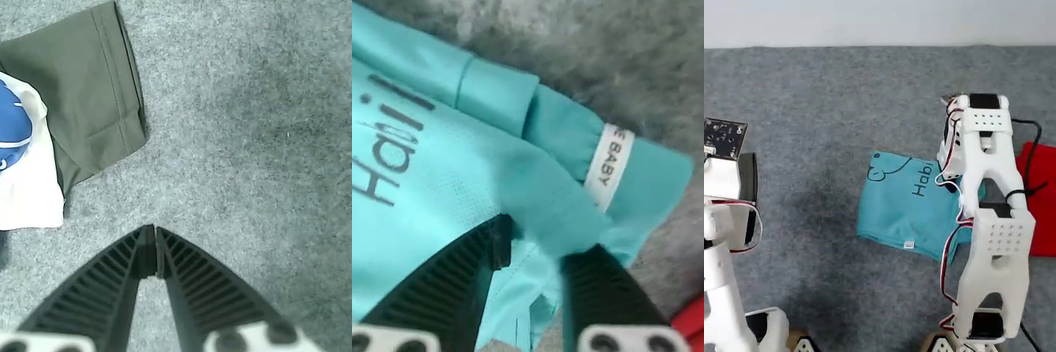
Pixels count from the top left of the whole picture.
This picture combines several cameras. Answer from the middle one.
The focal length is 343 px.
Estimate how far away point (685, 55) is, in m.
0.110
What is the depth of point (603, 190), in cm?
12.3
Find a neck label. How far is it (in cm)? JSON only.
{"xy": [608, 166], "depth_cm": 12.3}
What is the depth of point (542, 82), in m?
0.119
